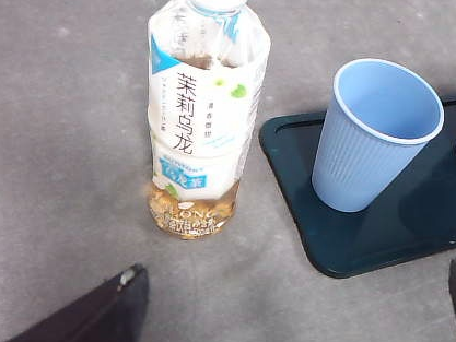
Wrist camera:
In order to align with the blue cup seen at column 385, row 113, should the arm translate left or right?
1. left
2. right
2. right
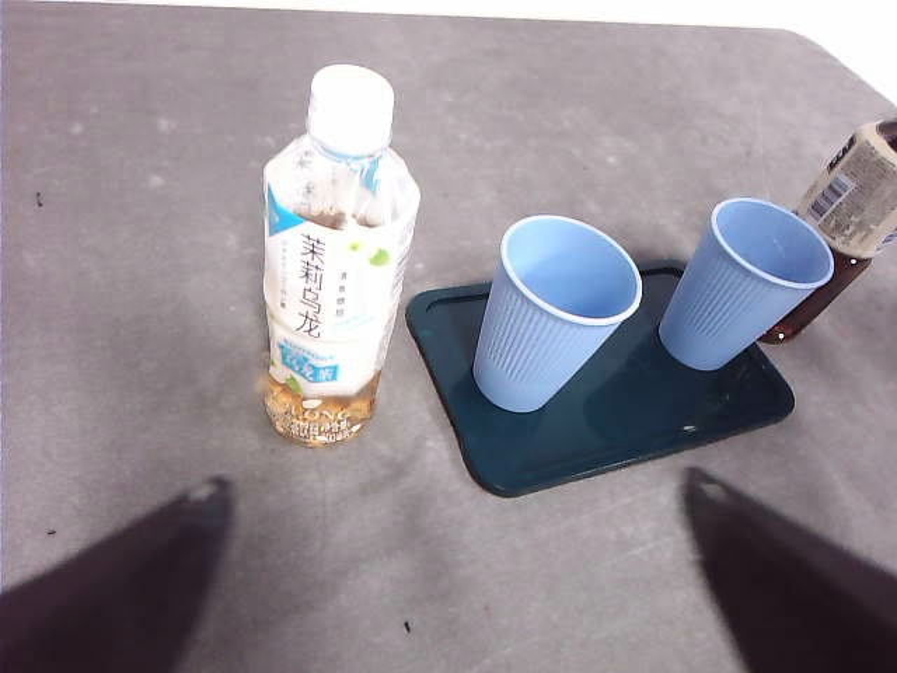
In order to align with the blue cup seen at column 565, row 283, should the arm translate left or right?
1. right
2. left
1. right
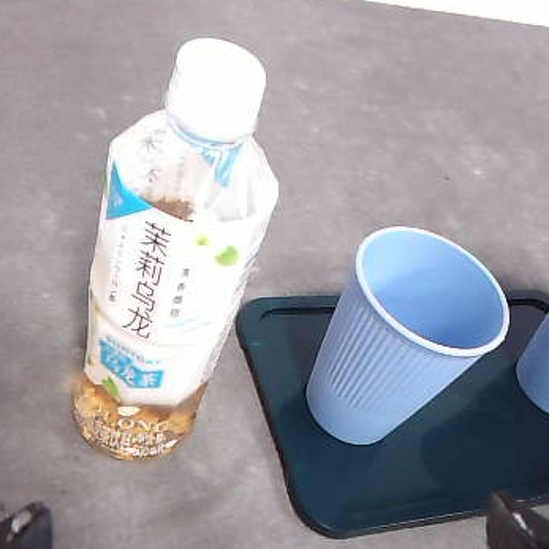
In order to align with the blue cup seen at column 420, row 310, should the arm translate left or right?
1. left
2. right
2. right
